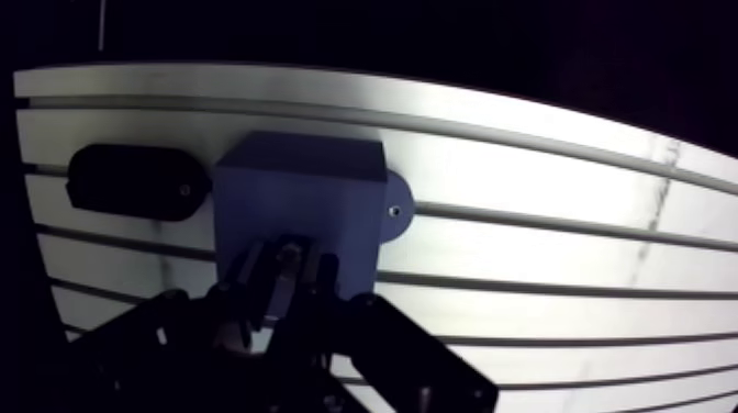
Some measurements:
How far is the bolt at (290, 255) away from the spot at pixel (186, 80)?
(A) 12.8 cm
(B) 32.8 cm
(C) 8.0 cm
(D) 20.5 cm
(A) 12.8 cm

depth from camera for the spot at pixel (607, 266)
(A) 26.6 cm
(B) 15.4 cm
(A) 26.6 cm

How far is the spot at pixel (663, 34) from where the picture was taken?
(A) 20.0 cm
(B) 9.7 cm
(A) 20.0 cm

